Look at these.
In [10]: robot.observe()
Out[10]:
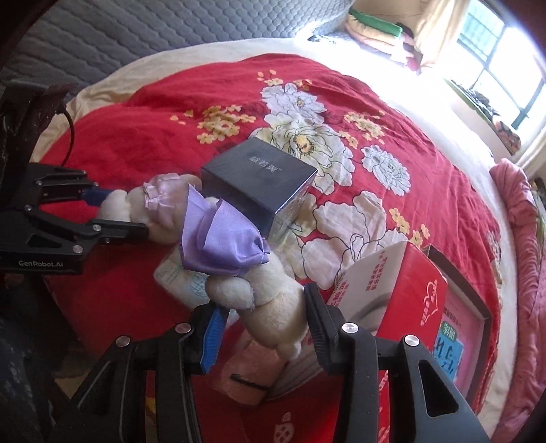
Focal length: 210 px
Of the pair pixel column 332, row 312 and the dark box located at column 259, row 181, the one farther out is the dark box located at column 259, row 181.
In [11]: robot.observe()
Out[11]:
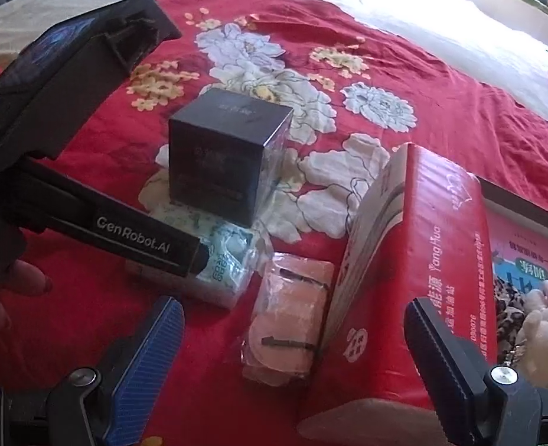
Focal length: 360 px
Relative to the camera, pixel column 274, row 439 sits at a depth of 7 inches.
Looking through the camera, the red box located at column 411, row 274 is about 6 inches away.
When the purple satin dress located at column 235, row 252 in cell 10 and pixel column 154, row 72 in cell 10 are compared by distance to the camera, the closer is the purple satin dress located at column 235, row 252 in cell 10.
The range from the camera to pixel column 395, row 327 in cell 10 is 4 inches.
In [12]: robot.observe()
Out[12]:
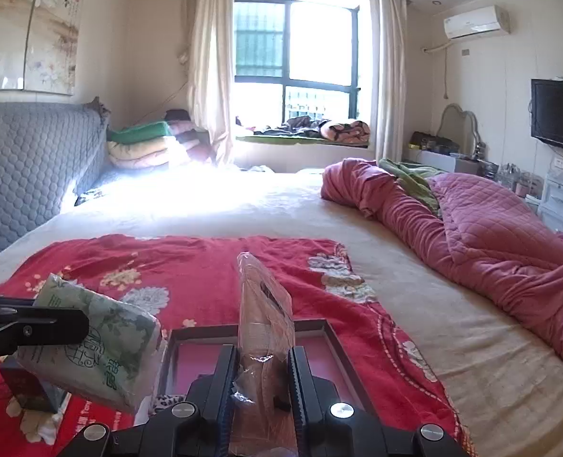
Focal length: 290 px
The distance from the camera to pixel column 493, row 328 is 17 inches.
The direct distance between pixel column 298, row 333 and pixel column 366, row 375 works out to 5 inches.
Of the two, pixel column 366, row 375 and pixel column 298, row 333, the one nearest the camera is pixel column 366, row 375.
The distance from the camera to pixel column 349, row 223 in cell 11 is 11 inches.
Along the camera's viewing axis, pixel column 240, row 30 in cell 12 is 121 inches out.
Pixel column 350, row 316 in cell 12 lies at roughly 17 inches from the camera.
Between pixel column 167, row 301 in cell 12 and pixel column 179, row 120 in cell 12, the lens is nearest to pixel column 167, row 301 in cell 12.
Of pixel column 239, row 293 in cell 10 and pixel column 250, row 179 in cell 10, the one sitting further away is pixel column 250, row 179 in cell 10.
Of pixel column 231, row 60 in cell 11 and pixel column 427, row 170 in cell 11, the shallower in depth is pixel column 427, row 170 in cell 11.
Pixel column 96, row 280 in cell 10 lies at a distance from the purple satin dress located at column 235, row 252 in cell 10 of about 7 inches.
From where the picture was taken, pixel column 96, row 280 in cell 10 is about 6 inches away.
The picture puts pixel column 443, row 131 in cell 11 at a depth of 17 inches.
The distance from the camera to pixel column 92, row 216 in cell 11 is 5 inches.
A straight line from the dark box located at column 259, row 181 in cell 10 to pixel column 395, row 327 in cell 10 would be 5 inches long.
